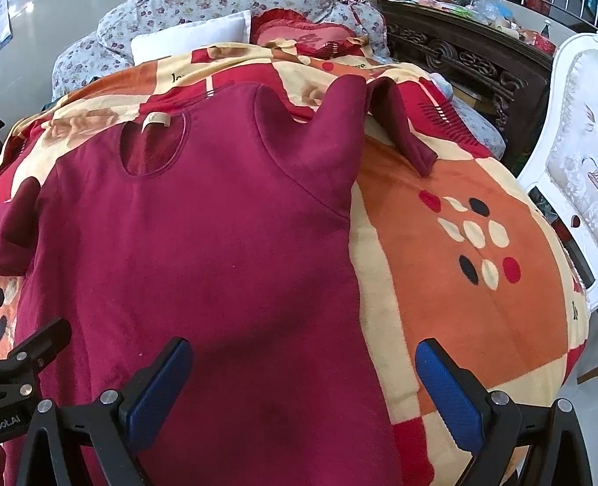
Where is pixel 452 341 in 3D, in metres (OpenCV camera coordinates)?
(0.120, 0.075, 0.176)

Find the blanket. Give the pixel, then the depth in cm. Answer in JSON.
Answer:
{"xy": [476, 309], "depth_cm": 19.4}

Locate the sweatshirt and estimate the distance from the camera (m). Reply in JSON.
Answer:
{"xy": [187, 244], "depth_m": 0.212}

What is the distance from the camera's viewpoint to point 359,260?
0.726 ft

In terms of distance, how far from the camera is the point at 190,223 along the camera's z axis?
22.2cm

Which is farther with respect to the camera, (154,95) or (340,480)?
(154,95)

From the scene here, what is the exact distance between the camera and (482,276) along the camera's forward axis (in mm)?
224

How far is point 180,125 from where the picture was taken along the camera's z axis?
0.925 feet

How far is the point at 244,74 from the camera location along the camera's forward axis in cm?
41.4

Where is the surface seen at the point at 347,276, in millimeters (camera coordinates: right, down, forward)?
(36, 25, 196)

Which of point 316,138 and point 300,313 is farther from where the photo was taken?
point 316,138

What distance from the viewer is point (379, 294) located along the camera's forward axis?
203mm

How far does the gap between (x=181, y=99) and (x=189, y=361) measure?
47.1cm

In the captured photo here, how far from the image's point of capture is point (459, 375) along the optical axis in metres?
0.07

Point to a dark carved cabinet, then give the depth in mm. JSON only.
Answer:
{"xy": [462, 60], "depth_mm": 699}

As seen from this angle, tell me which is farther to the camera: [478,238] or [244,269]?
[478,238]

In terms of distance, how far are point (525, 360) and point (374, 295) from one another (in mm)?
173

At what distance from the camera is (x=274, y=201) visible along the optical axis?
224mm

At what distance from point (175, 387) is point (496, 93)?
1.07 meters

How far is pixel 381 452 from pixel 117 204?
321 mm
